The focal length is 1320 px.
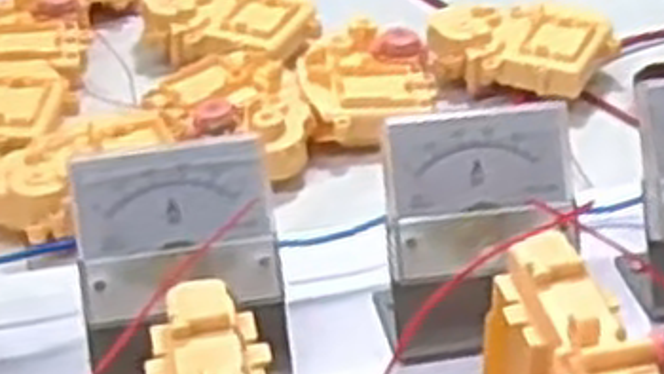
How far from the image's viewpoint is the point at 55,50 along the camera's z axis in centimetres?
73.2

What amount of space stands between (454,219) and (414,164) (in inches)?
0.89

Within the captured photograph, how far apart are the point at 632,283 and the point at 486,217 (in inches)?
2.89

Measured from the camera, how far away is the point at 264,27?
29.11 inches

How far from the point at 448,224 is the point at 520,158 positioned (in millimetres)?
34

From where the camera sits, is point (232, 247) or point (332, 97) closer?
point (232, 247)

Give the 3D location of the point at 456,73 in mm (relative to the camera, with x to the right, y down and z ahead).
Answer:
(68, -62, 715)

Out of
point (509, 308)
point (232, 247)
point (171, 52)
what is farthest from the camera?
point (171, 52)

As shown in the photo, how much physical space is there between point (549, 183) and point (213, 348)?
15.1 cm

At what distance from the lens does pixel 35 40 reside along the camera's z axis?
2.418 ft

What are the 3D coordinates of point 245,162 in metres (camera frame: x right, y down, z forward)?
(-0.028, -0.008, 0.433)

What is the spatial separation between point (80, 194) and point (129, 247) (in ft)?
0.08

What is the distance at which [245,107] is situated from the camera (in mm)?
656

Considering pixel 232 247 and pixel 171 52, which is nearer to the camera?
pixel 232 247

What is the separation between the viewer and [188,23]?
2.432ft

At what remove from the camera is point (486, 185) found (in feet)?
1.45

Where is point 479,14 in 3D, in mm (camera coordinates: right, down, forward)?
(83, -97, 737)

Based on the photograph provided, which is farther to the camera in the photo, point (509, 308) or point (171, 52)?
point (171, 52)

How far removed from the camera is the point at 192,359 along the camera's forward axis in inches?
13.41

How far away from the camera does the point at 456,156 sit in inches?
17.36

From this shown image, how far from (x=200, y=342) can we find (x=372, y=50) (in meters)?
0.39

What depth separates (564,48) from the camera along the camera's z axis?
2.324 feet

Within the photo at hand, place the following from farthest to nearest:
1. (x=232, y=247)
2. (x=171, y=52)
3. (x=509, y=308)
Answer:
(x=171, y=52) → (x=232, y=247) → (x=509, y=308)
